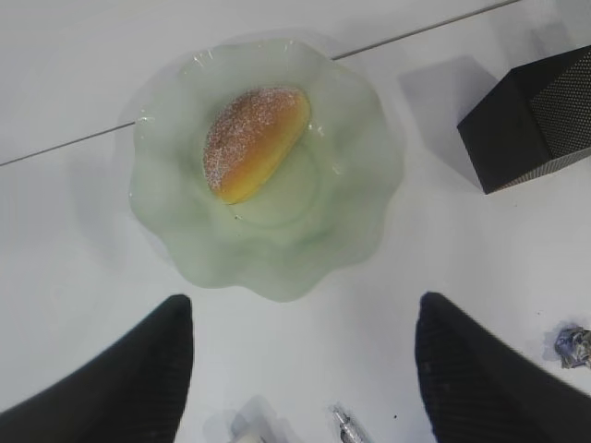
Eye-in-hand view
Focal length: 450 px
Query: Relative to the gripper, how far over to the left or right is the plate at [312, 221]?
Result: Right by 1.1 centimeters
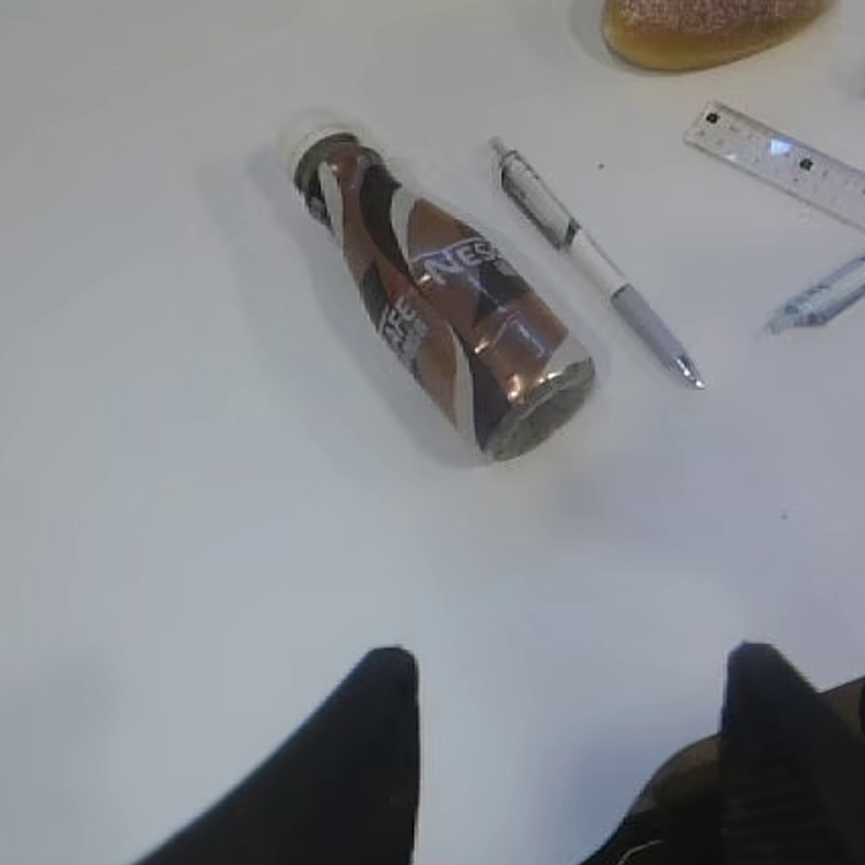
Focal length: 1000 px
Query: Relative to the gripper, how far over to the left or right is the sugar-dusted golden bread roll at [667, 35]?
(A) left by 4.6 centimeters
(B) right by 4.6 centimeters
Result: (B)
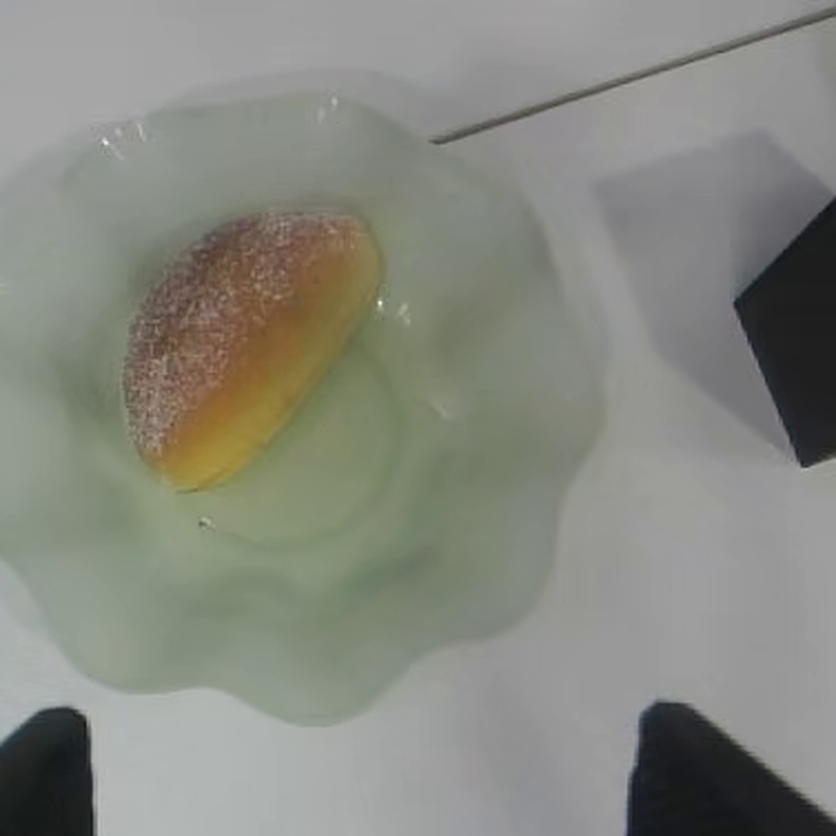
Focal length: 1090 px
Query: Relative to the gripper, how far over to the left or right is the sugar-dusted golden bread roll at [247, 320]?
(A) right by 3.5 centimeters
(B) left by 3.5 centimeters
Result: (B)
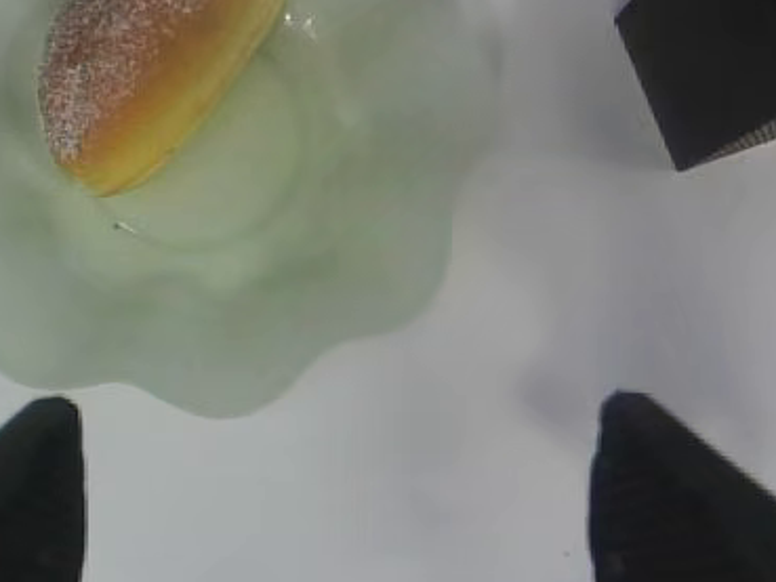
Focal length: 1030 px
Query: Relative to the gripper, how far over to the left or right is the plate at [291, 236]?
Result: Left by 1.5 centimeters
